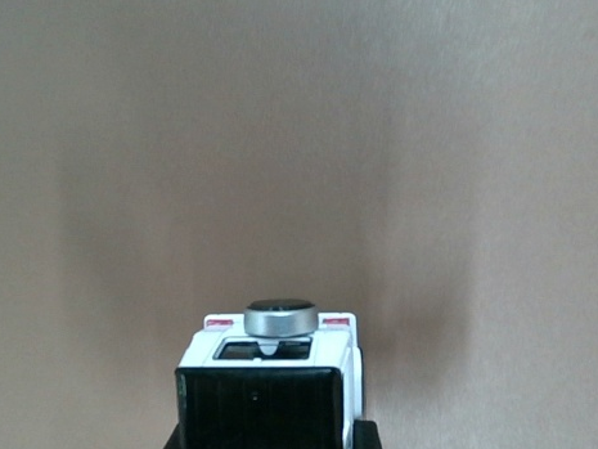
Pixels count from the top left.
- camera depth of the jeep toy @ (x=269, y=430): 121 mm
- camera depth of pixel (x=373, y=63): 167 mm
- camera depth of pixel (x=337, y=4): 168 mm
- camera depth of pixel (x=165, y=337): 178 mm
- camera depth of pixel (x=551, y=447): 161 mm
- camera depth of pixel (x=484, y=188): 163 mm
